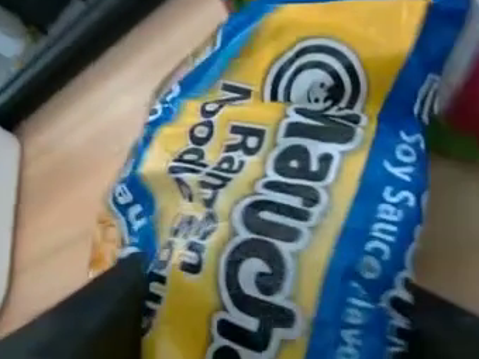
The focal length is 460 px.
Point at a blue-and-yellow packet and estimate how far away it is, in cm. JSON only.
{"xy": [266, 200], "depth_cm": 7.9}
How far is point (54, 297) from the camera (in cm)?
21.9
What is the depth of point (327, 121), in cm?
8.3
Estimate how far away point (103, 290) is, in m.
0.081
